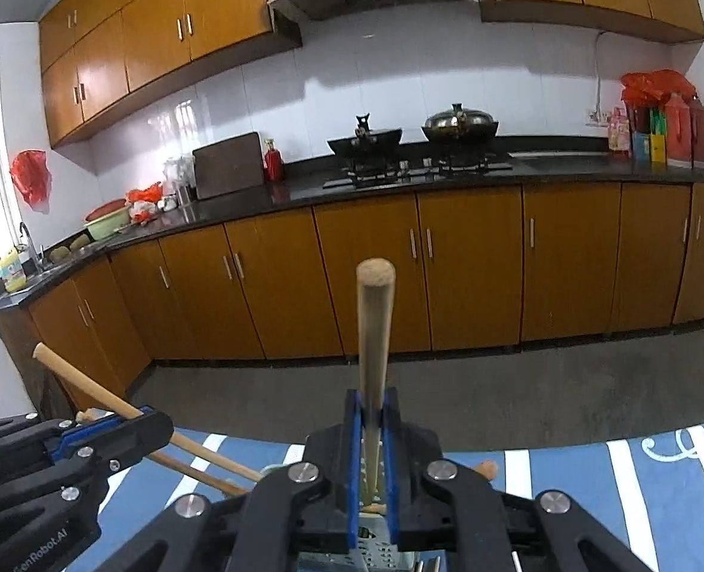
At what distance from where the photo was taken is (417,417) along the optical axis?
1255mm

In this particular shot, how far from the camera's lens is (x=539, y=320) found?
1359 millimetres

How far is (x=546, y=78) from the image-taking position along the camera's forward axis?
55.11 inches

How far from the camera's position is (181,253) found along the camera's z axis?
4.909ft

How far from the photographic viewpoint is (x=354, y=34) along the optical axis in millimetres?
1491

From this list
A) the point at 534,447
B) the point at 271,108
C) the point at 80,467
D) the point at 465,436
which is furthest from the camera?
the point at 271,108

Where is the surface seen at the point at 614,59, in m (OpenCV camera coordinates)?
(1.311, -1.206, 1.246)

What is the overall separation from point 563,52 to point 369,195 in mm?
1287

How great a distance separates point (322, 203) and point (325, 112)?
68.1 centimetres

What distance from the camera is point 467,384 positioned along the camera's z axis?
1356mm

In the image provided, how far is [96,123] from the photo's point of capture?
1.63m

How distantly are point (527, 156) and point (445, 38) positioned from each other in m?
0.70

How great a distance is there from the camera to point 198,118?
1.79 m

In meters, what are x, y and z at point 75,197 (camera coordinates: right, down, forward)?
(-1.835, -0.621, 1.870)

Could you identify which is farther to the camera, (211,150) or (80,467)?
(211,150)

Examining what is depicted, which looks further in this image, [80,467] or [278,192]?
[278,192]

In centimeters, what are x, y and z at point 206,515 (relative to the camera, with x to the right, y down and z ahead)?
(-3.0, 4.5, 5.9)

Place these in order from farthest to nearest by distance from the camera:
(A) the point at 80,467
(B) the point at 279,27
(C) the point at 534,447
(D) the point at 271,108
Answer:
1. (D) the point at 271,108
2. (B) the point at 279,27
3. (C) the point at 534,447
4. (A) the point at 80,467

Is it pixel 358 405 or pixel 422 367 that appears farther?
pixel 422 367

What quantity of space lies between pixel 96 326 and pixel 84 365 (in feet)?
0.67

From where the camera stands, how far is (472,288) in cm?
135.5

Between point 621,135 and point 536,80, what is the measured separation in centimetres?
50.0

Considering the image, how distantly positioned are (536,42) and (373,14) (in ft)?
2.63
